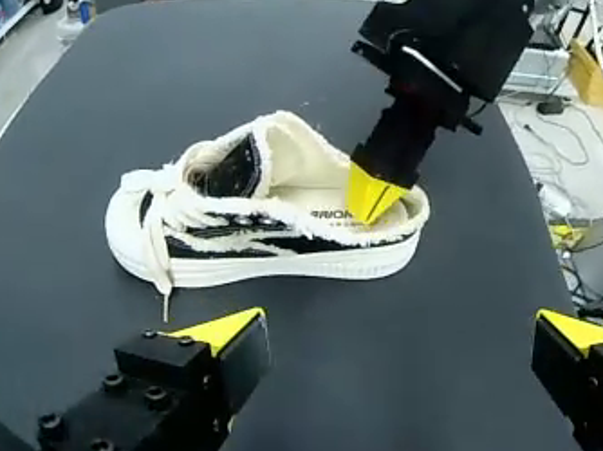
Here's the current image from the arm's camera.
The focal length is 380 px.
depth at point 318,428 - 24.0 cm
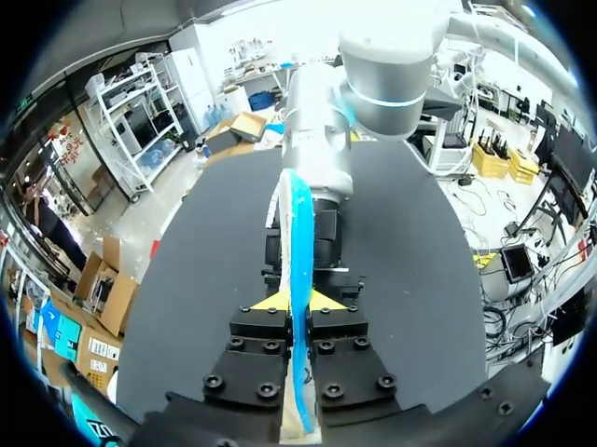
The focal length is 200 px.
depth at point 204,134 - 325.3 cm
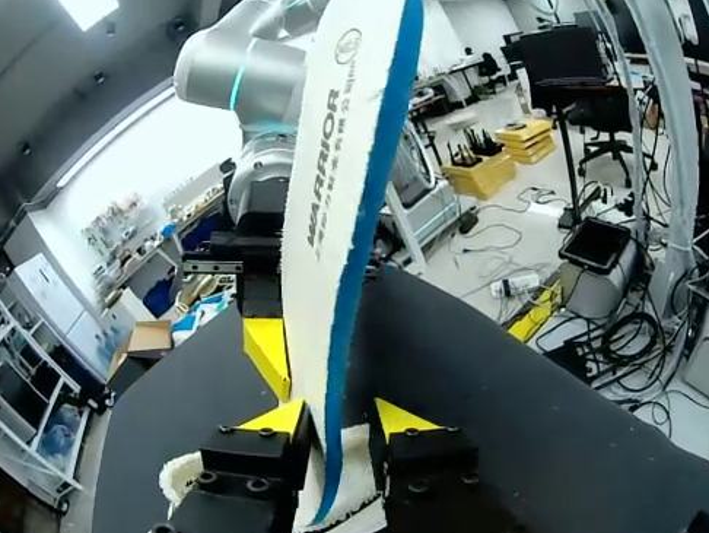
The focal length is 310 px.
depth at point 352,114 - 7.0 cm
